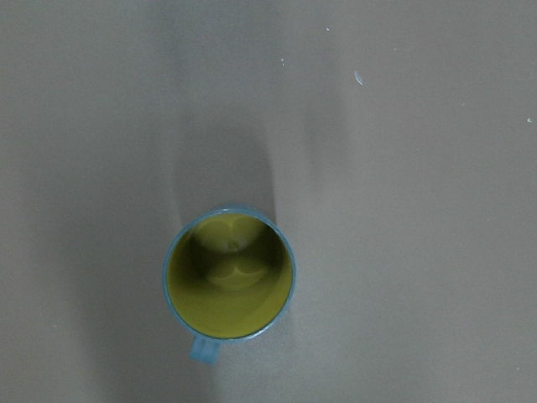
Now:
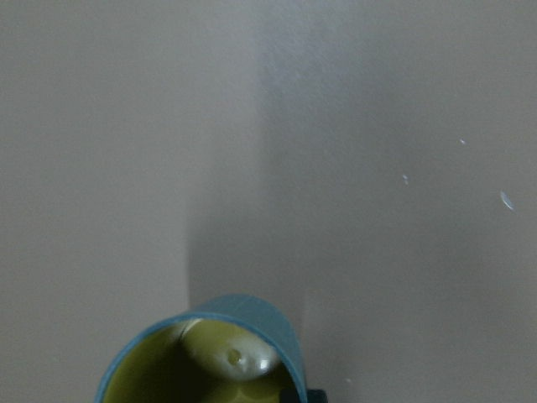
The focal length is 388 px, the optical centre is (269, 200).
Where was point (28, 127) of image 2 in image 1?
out of view
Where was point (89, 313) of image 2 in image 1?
[16, 190]
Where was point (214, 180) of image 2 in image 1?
[118, 66]
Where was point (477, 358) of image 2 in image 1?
[334, 196]
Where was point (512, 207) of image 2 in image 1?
[362, 83]
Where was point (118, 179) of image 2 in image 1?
[24, 67]
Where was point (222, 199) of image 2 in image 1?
[128, 83]
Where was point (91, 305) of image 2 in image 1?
[17, 183]
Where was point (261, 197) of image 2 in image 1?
[162, 80]
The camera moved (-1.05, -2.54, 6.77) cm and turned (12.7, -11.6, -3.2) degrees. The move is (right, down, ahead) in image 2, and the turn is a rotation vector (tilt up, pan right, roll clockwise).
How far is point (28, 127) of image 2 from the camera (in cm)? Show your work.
Same point in image 1: out of view, so can't triangulate
Depth by eye ≈ 31.1 cm
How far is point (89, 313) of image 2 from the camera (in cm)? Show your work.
Same point in image 1: (16, 190)
Lens distortion: small
Corrected for the turn = (16, 190) rotated by (-12.7, 11.6, 3.2) degrees = (112, 263)
Parallax in y = 263 − 313 = -50 px
Pixels from centre = 263 − 200 = 63 px
Depth = (focal length × move down − pixels from centre × move ahead) ÷ parallax = (388 × (-2.54) − 63 × 6.77) ÷ (-50) = (-985.52 − 426.51) ÷ (-50) = -1412.03 ÷ (-50) = 28.2 cm
